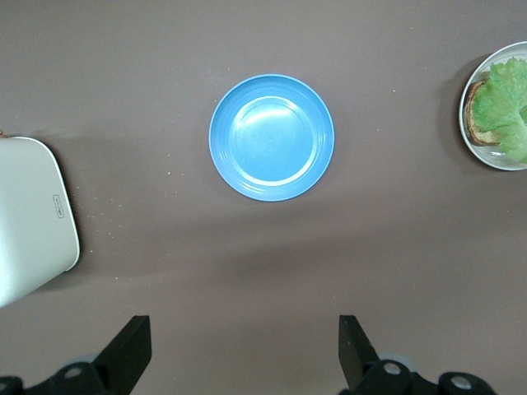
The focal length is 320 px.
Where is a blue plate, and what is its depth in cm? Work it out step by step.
Location: (272, 135)
Edges: (227, 182), (316, 93)
Size in pixels = √((316 - 227)² + (182 - 93)²) = 126 px
Physical size ≈ 19.8 cm
Distance from the camera = focal length · physical size / size in pixels = 320 · 19.8 / 126 = 50.3 cm
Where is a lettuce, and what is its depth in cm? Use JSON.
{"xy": [500, 100], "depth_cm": 48.1}
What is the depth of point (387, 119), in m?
0.524
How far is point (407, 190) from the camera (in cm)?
54.7
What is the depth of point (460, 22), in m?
0.499
